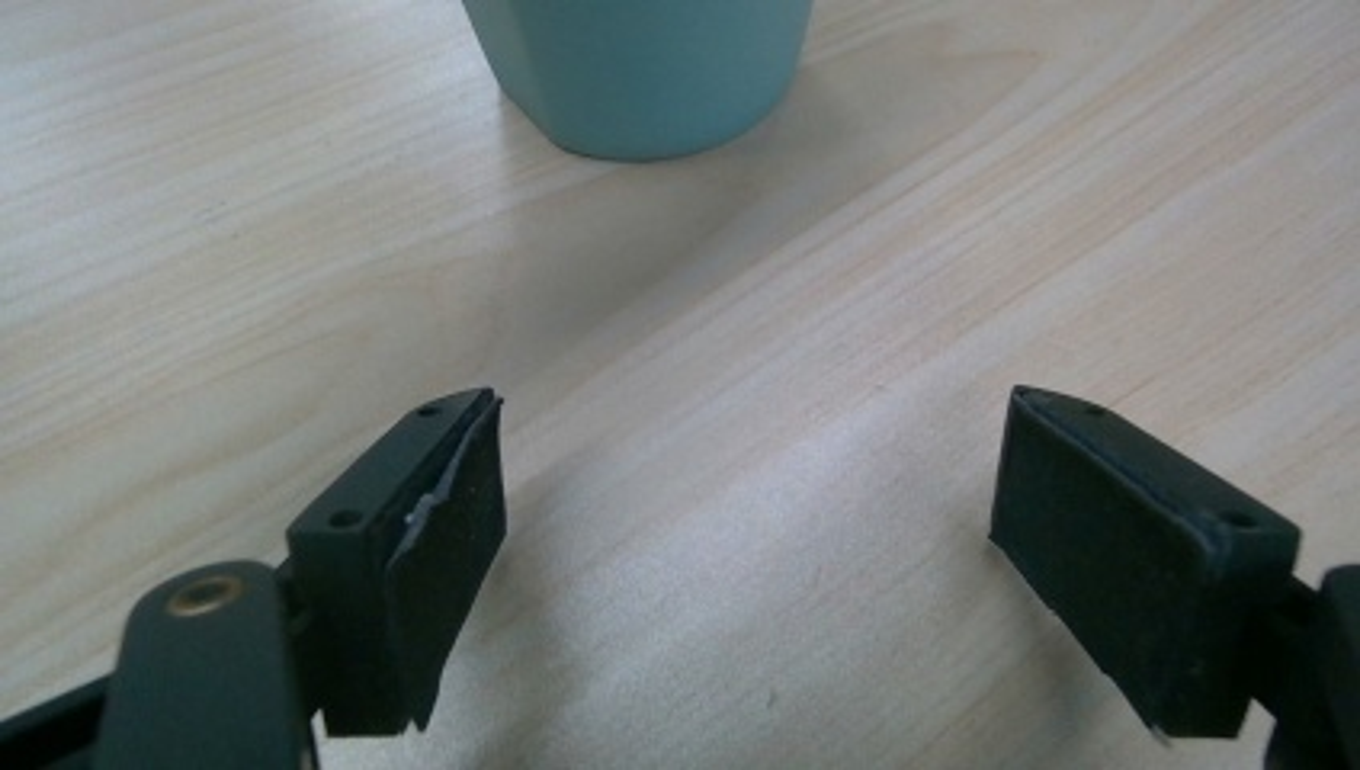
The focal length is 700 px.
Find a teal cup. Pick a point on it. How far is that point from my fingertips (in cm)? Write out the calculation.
Where the fingertips would meet: pixel (743, 425), depth: about 11.2 cm
Teal cup: pixel (643, 75), depth: about 12.9 cm
Ahead = object depth - fingertip depth = 12.9 - 11.2 = 1.7 cm
Right of the fingertips: about -1.7 cm
Down from the fingertips: about -6.4 cm
Distance = sqrt(ahead^2 + right^2 + down^2) = sqrt(1.7^2 + (-1.7)^2 + (-6.4)^2) = 6.8 cm
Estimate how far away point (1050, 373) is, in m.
0.121
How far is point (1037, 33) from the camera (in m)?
0.168
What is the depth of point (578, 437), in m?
0.118
